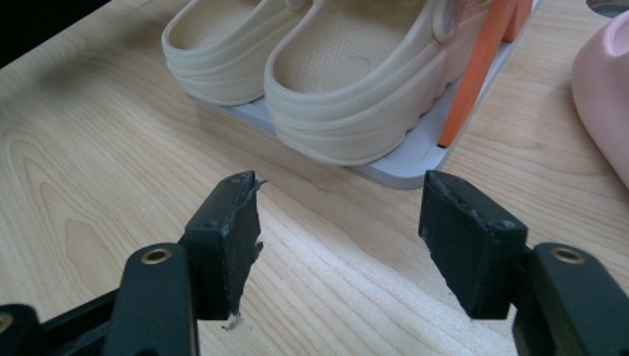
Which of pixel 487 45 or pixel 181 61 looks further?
pixel 181 61

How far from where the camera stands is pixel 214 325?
6.71 inches

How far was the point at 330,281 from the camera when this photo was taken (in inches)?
6.74

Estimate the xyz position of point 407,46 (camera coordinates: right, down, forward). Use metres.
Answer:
(0.047, -0.066, 0.162)

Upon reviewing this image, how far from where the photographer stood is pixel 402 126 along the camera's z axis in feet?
0.603

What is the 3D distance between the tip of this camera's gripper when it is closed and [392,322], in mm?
80

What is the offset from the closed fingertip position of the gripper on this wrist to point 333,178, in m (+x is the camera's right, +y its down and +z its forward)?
(0.003, -0.006, 0.095)

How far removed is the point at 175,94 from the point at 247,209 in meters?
0.253

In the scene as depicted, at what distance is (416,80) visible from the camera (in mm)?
172

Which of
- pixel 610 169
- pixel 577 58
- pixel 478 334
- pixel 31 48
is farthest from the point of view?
pixel 31 48

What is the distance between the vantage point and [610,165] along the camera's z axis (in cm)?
17.4

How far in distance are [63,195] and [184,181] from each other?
10.7cm

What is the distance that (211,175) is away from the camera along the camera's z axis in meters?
0.231

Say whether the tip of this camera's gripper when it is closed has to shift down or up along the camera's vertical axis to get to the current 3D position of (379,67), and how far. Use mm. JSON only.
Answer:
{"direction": "up", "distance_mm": 61}

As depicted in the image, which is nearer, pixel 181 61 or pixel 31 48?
pixel 181 61

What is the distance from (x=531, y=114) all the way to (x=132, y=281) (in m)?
0.232

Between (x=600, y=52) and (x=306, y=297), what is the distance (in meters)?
0.208

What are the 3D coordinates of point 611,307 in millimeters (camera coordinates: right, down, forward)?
(50, 22, 53)

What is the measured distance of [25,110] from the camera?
0.336 metres

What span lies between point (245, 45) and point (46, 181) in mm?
204

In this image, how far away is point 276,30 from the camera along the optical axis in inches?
9.07

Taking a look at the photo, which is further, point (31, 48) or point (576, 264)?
point (31, 48)

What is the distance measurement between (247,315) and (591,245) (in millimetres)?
175

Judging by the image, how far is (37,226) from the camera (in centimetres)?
23.9

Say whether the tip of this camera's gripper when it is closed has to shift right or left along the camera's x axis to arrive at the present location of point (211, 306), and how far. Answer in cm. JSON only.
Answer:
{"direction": "left", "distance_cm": 3.2}

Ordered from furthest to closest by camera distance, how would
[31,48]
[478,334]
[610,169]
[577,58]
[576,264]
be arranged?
[31,48], [577,58], [610,169], [478,334], [576,264]

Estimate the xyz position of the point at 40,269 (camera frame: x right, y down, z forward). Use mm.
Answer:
(-185, 62, 216)
